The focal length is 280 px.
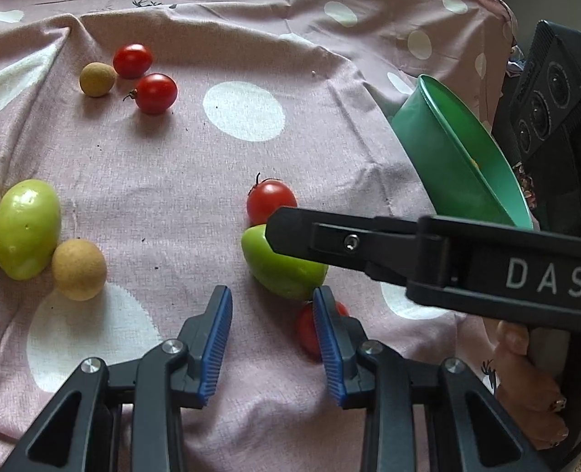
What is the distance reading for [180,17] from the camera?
0.573 ft

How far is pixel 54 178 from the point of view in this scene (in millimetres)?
110

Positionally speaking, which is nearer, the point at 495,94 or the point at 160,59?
the point at 160,59

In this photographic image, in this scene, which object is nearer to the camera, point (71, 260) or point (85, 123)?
point (71, 260)

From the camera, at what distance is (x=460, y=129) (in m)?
0.303

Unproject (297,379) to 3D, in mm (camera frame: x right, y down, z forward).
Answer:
(3, 60, 106)

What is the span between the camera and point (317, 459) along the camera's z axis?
0.313 ft

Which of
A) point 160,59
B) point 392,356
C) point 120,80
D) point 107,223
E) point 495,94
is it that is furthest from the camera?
point 495,94

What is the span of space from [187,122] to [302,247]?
128 mm

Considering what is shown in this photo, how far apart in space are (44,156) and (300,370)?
7.08 inches

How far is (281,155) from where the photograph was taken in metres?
0.193

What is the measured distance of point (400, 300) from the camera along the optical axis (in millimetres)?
173

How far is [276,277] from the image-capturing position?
0.405ft

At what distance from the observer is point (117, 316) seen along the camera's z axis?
105 mm

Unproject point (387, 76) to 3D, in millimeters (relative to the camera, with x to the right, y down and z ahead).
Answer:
(161, -255, 382)

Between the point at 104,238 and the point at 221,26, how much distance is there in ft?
0.666

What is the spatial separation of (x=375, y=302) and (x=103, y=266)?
6.03 inches
